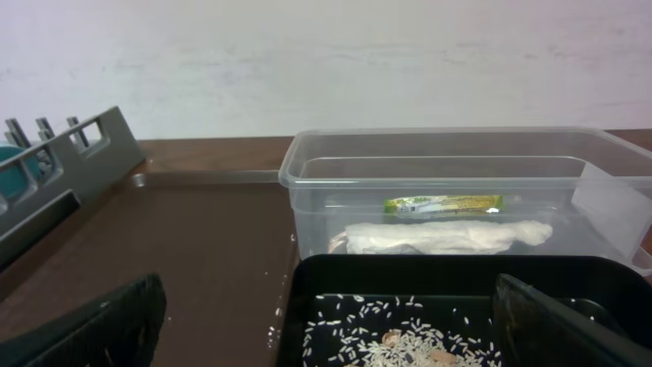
Work out how far the gripper fingertips are from the black tray located at column 449, row 281. Use mm. Answer in a sentence.
The gap between the jaw tips and the black tray located at column 449, row 281 is about 228 millimetres.
